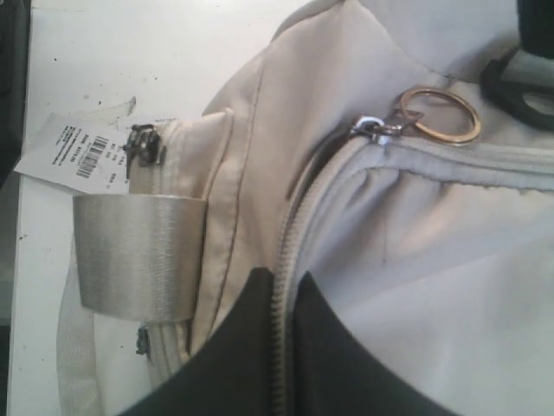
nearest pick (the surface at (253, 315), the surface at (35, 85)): The surface at (253, 315)
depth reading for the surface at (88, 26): 324 millimetres
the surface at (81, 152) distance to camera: 280 millimetres
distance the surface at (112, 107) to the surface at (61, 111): 32 millimetres
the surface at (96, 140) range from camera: 286 millimetres
